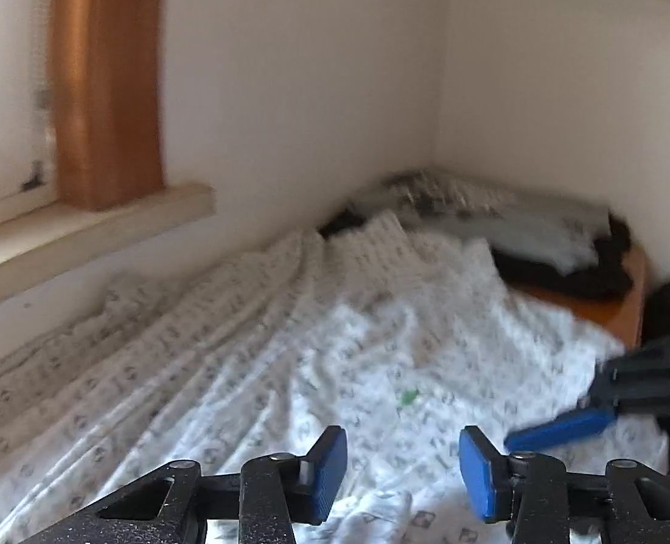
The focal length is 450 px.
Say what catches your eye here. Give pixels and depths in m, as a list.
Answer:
- white garment [296,372]: 0.304 m
- green tag [408,397]: 0.274 m

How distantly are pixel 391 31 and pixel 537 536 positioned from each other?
0.746m

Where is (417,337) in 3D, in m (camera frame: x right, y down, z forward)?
(0.062, 0.049, 0.339)

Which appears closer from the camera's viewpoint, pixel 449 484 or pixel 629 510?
pixel 629 510

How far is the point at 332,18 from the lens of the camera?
55.0 cm

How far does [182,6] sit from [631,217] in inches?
30.18

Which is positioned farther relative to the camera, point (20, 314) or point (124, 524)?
point (20, 314)

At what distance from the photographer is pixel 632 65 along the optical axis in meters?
0.597

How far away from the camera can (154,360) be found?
0.307 m

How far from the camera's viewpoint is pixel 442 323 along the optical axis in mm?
357

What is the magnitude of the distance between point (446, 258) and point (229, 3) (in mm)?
368

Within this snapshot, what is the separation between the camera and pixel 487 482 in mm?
87

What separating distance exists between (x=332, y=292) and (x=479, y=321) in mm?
135

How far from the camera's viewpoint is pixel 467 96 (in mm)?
808

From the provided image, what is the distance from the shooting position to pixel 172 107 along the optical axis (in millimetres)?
412

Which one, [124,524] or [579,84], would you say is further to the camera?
[579,84]

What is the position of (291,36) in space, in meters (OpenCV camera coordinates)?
(-0.062, -0.292, 0.508)

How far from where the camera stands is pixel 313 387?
0.288m
